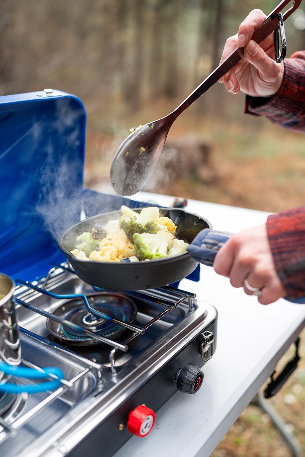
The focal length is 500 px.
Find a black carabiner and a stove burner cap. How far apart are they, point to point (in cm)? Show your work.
Black carabiner: pixel (282, 39), depth ≈ 66.7 cm
Stove burner cap: pixel (92, 320), depth ≈ 69.4 cm
Gap across the image ≈ 45.6 cm
Depth gap = 69.4 − 66.7 = 2.7 cm
Distance = √(gap across the image² + depth gap²) = √(45.6² + 2.7²) = 45.7 cm
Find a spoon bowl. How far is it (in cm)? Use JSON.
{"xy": [138, 157], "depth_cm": 70.0}
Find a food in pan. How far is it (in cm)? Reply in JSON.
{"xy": [131, 238], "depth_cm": 68.1}
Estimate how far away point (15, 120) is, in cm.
70.3
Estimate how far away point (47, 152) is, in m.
0.770
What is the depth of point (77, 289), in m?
0.803
